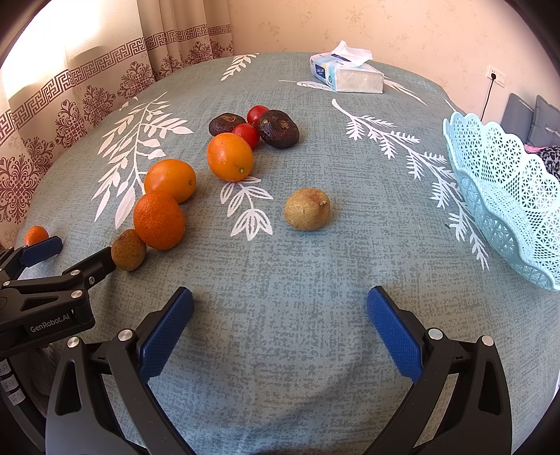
Suppose the tissue pack is dragged straight away from the smaller brown-green fruit at (x=224, y=124). Which way does it move in the camera's view, right or left? Return JSON.
Answer:
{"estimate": "right"}
To slide the smaller brown-green fruit at (x=224, y=124) toward the tissue pack, which way should I push it, right or left, from the camera's view? Return JSON.
Answer:
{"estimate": "right"}
